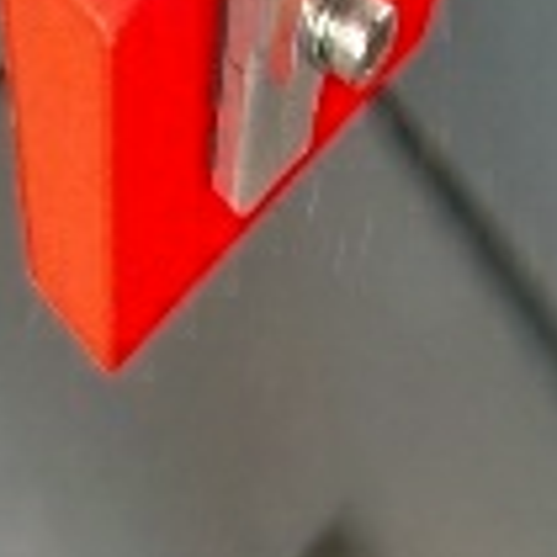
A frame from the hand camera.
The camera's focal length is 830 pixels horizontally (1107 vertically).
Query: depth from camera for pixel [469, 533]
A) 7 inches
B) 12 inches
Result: B
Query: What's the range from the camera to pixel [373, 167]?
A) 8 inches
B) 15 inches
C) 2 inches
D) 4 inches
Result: B
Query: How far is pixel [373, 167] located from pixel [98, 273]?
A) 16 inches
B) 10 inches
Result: B
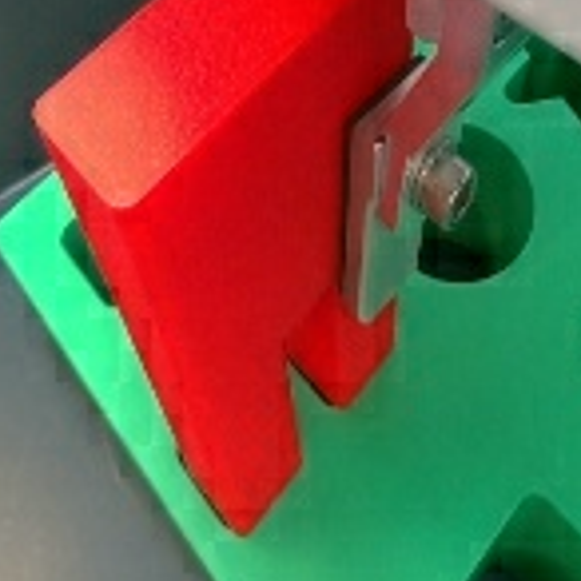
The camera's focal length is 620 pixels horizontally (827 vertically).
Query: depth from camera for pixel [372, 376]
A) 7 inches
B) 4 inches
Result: A
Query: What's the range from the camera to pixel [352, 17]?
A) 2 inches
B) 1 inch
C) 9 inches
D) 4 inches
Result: D
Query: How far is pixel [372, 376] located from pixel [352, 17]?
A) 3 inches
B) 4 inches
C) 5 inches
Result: B
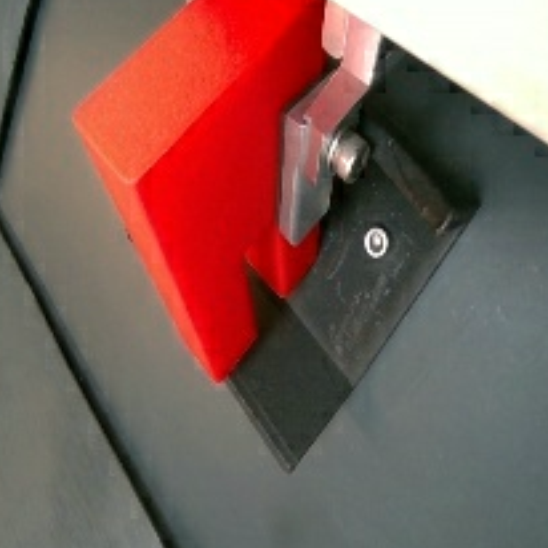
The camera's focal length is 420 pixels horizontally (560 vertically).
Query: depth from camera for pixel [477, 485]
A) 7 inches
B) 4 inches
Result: A
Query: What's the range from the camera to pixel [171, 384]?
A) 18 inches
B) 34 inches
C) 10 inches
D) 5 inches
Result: C
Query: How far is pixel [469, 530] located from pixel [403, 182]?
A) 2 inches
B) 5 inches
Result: B
